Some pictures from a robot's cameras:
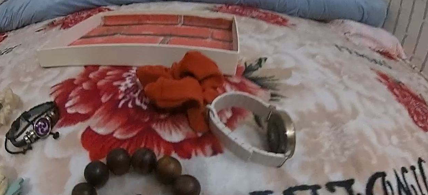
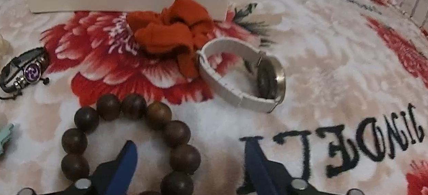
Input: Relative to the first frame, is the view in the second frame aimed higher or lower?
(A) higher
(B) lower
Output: B
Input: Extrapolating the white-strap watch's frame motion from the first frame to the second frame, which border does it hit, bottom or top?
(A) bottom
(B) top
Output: B
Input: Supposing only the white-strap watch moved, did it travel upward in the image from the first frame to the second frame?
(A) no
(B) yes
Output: B
